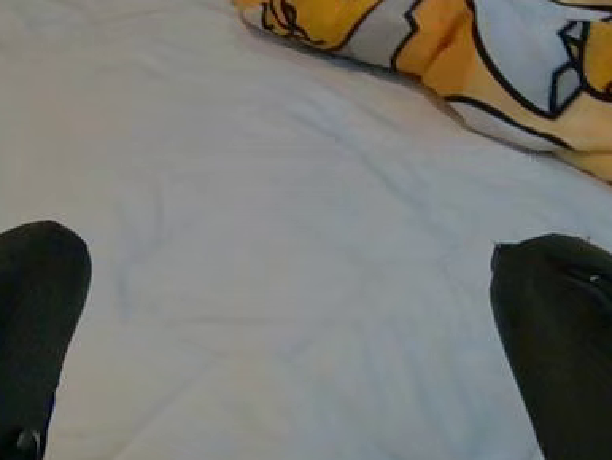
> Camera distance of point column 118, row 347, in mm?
342 millimetres.
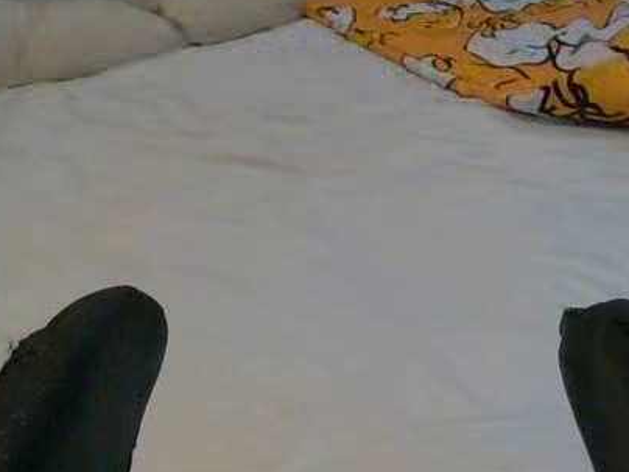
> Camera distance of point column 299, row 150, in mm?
714 millimetres.
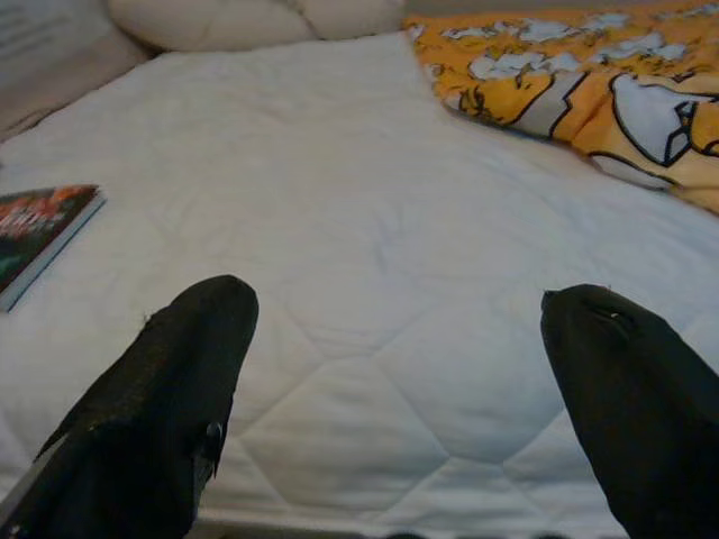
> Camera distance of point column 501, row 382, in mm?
335 millimetres.
